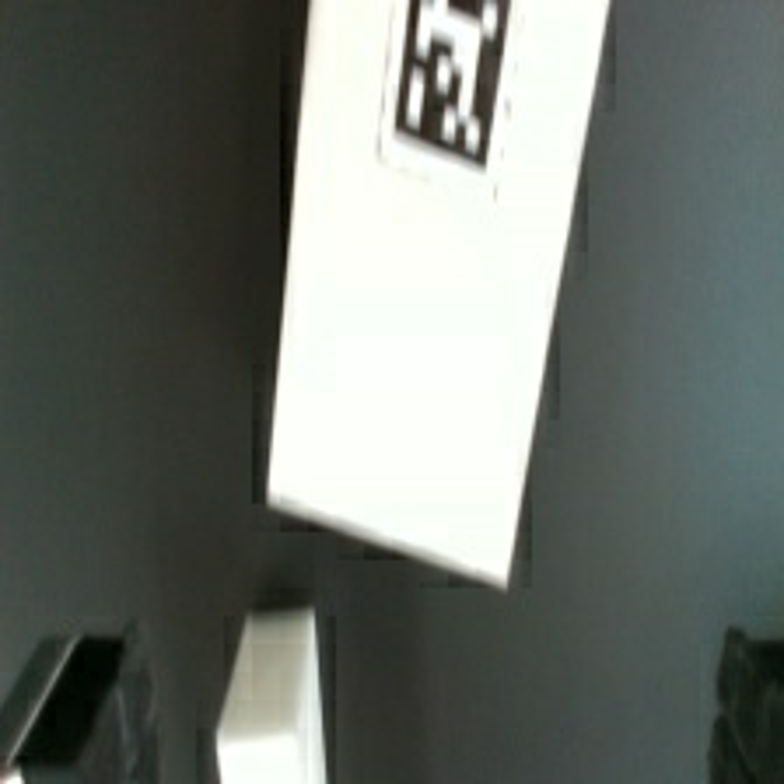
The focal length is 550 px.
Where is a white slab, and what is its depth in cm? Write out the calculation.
Location: (421, 285)
Opposite edges: (293, 250), (555, 294)
Apparent span = sqrt((555 - 293)^2 + (294 - 250)^2) = 266 px
Physical span: about 5.7 cm
Depth = focal length * physical span / apparent span = 550 * 5.7 / 266 = 11.8 cm
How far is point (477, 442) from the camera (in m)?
0.126
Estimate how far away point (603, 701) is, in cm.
17.4
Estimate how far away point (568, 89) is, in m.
0.113
